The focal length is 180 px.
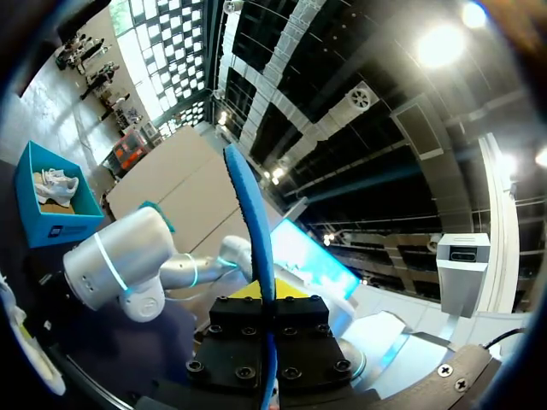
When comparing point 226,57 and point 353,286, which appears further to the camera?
point 226,57

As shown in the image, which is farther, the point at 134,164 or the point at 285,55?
the point at 285,55

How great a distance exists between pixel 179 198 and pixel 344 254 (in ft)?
26.661

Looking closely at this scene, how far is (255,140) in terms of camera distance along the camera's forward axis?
761.9 centimetres

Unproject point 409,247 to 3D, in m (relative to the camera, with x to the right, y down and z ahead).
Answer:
(4.767, 1.315, 4.832)

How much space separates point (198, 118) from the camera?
25.832ft

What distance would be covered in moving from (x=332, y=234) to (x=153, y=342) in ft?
27.642

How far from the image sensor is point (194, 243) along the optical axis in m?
1.915

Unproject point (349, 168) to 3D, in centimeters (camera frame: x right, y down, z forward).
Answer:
(250.4, -130.5, 533.8)

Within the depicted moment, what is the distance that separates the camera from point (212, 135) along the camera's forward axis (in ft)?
27.283

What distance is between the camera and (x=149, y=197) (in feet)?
6.328

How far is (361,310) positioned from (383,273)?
5.614m

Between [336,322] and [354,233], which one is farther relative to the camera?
[354,233]

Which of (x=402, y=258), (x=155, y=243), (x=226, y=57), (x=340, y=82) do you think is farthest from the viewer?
(x=402, y=258)

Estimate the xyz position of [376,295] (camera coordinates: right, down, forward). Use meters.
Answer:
(1.717, 1.412, 2.373)

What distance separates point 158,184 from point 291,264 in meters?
1.879

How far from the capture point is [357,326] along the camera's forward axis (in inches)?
17.46

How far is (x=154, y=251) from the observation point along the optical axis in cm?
21.9

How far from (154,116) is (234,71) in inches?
145.87

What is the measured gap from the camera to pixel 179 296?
1.622 m

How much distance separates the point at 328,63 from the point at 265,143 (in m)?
4.633

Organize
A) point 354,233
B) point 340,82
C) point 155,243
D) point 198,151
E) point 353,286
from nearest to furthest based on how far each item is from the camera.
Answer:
point 155,243 → point 353,286 → point 198,151 → point 340,82 → point 354,233

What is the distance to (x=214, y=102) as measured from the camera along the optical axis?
24.647 feet
